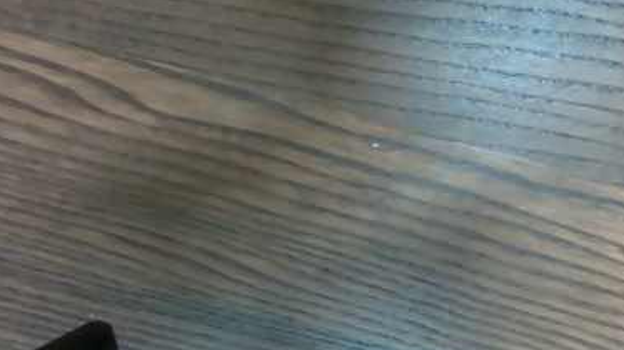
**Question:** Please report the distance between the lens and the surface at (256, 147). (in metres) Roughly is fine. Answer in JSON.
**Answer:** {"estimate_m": 0.18}

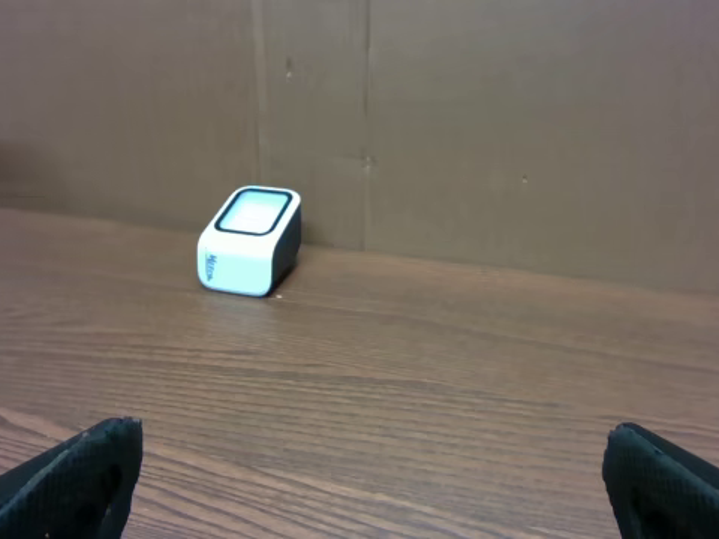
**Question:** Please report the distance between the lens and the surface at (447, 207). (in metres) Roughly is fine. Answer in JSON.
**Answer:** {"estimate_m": 0.60}

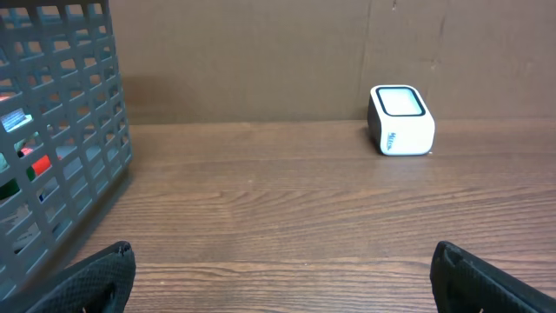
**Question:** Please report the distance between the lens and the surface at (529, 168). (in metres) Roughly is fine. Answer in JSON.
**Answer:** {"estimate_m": 0.44}

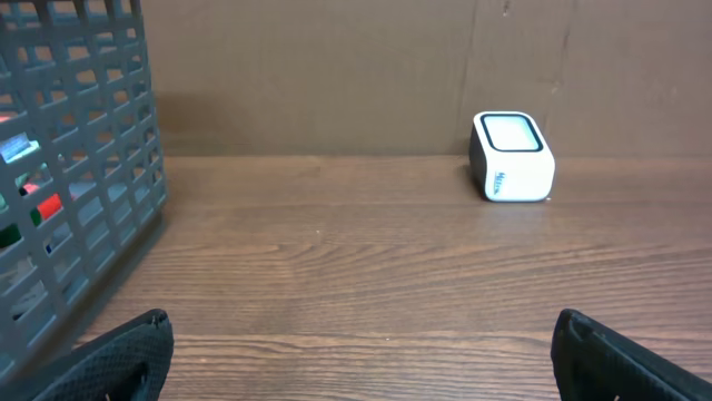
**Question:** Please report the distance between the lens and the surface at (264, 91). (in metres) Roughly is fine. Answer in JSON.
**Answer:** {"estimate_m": 0.58}

